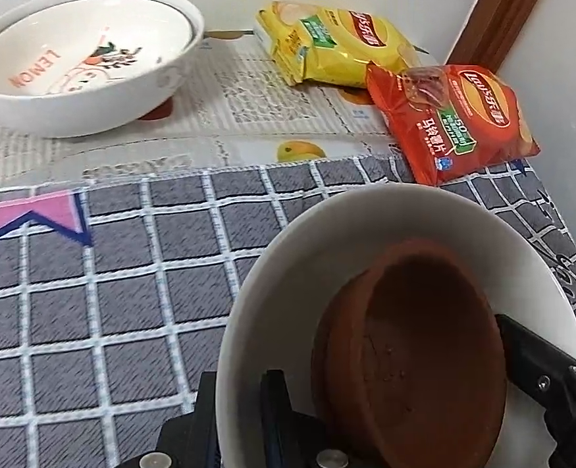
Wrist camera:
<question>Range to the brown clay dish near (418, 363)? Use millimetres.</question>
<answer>127 mm</answer>
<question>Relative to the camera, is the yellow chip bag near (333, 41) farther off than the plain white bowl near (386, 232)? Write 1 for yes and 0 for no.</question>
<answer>1</answer>
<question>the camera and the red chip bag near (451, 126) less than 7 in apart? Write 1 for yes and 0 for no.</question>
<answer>0</answer>
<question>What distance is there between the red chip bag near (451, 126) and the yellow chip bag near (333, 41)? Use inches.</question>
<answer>5.2 in</answer>
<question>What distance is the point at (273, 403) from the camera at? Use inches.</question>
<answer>3.6 in</answer>
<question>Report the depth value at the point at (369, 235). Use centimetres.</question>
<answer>12.6 cm</answer>
